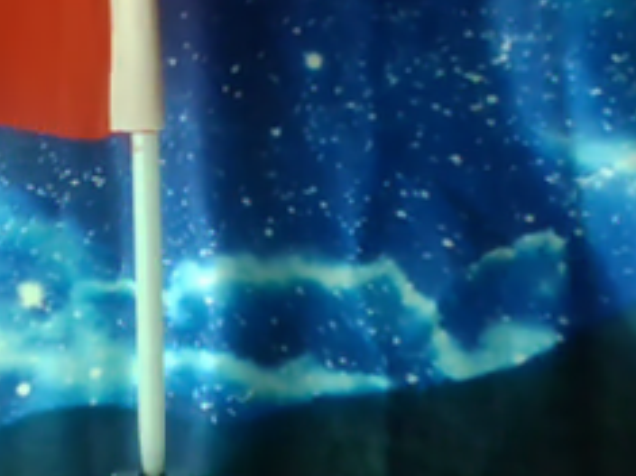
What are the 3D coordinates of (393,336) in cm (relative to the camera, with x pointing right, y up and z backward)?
(2.4, -3.1, -39.5)

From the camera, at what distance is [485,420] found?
40.1cm

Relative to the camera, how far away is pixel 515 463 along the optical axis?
15.89 inches

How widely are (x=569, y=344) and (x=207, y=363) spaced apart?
0.372 feet

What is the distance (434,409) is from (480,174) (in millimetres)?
77

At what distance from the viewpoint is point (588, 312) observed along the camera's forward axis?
0.395 meters

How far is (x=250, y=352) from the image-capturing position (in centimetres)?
39.4

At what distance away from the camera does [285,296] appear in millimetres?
391

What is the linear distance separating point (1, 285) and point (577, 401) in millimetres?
186

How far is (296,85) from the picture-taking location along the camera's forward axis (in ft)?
1.243

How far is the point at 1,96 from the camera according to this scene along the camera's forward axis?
1.234 ft

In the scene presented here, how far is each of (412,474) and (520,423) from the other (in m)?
0.038

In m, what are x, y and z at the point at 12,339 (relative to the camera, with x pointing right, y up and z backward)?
(-0.099, -0.033, -0.392)

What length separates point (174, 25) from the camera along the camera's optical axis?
373 millimetres

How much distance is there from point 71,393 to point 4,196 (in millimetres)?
69

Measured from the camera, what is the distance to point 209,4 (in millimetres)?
372

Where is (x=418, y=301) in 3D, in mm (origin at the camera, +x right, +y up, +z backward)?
(31, -20, -392)

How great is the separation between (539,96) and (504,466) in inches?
4.66
